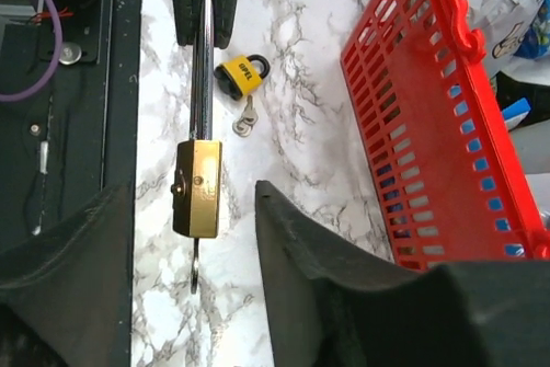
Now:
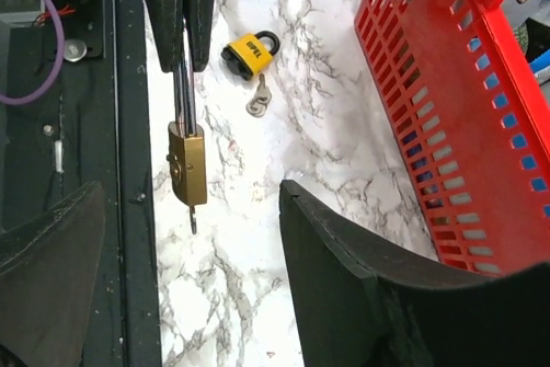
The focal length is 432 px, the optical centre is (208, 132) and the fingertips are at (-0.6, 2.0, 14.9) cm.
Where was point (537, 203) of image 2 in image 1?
[499, 241]
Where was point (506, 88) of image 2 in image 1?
[481, 134]
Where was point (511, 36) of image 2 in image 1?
[488, 88]
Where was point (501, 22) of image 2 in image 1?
[481, 75]
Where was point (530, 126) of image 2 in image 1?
[500, 171]
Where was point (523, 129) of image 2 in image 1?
[492, 173]
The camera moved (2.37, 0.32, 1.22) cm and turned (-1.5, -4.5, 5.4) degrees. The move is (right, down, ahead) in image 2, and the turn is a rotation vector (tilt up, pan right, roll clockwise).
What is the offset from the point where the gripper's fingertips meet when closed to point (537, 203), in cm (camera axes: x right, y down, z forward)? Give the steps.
Match in image 1: (499, 241)
Lens distortion: small
Without the rotation = (499, 241) rotated by (1.5, 4.5, -5.4) degrees = (558, 204)
Parallax in x = 558 − 537 = 21 px
Pixels from centre = 558 − 208 = 350 px
Depth = (focal length × move right − pixels from centre × move ahead) / parallax = (432 × 2.37 − 350 × 1.22) / 21 = (1023.84 − 427) / 21 = 596.84 / 21 = 28.4 cm
Right of the camera ≈ 22.0 cm
Down from the camera ≈ 4.7 cm
From the fingertips = (right, down, depth) − fingertips = (22.0, 4.7, 28.4) − (-0.6, 2.0, 14.9) = (22.6, 2.7, 13.5) cm
Would closing now pinch that exact spot? no
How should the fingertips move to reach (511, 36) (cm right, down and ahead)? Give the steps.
Match in image 1: (488, 88)
Lens distortion: small
Without the rotation = (488, 88) rotated by (1.5, 4.5, -5.4) degrees = (534, 44)
Parallax in x = 534 − 511 = 23 px
Pixels from centre = 534 − 208 = 326 px
Depth = (focal length × move right − pixels from centre × move ahead) / parallax = (432 × 2.37 − 326 × 1.22) / 23 = (1023.84 − 397.72) / 23 = 626.12 / 23 = 27.2 cm
Right of the camera ≈ 19.3 cm
Down from the camera ≈ -6.1 cm
From the fingertips = (right, down, depth) − fingertips = (19.3, -6.1, 27.2) − (-0.6, 2.0, 14.9) = (19.9, -8.1, 12.3) cm
Would closing now pinch that exact spot? no
